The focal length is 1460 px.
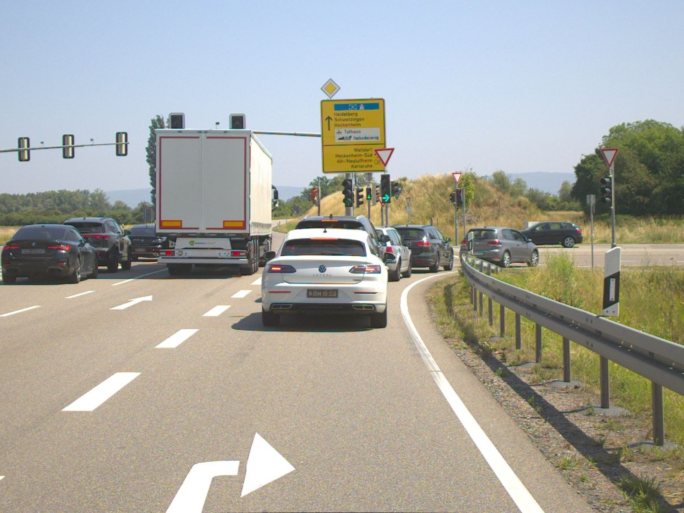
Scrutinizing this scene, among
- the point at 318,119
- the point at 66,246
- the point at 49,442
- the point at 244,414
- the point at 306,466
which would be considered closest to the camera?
the point at 306,466

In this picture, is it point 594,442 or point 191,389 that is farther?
point 191,389

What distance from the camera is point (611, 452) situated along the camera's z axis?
10.1 metres

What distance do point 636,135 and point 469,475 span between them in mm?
47027

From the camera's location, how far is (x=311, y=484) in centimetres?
858

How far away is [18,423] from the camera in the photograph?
1109 cm

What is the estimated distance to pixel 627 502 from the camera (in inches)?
325

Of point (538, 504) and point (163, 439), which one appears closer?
point (538, 504)

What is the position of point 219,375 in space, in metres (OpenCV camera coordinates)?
(-1.22, 1.17, 14.51)

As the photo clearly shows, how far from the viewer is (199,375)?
14610 millimetres

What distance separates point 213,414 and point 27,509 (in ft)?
13.0

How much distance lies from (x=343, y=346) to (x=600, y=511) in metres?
10.3

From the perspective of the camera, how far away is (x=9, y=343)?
18077 millimetres

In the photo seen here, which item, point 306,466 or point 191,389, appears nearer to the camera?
point 306,466

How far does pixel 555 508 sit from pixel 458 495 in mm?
579

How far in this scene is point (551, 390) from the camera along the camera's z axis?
13.8 meters

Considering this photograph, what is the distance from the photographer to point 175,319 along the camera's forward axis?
74.4 feet

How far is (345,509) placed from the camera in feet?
26.1

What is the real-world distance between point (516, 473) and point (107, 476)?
98.2 inches

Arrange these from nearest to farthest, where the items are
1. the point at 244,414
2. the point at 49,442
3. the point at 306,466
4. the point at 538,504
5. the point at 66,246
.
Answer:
the point at 538,504 → the point at 306,466 → the point at 49,442 → the point at 244,414 → the point at 66,246

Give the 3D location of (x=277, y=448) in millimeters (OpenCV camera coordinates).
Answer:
(-434, 1285, 9876)

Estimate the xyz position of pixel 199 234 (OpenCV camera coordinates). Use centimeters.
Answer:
(-382, -59, 3919)

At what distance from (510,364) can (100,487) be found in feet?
27.7
